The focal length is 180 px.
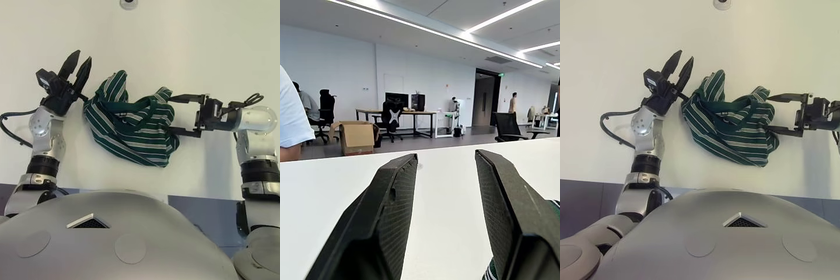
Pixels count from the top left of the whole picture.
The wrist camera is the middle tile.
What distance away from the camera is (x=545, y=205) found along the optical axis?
5.3 centimetres

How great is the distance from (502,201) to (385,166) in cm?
4.9

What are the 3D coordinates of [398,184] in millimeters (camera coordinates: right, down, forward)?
(-9, 18, 71)

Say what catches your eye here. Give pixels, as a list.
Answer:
- white table (294, 199)

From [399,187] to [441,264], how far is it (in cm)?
16.8

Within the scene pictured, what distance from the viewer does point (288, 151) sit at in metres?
0.732

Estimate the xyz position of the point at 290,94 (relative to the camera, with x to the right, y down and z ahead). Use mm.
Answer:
(-490, -172, 731)

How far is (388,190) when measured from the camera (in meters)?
0.064

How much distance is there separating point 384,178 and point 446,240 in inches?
7.70

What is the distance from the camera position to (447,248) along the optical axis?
0.683 ft

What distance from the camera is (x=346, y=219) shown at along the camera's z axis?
6.0 centimetres

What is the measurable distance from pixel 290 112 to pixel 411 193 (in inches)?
31.69

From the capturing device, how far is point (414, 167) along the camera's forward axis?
101mm

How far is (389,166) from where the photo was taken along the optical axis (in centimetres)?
7.7

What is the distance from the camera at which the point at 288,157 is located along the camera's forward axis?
0.731 m
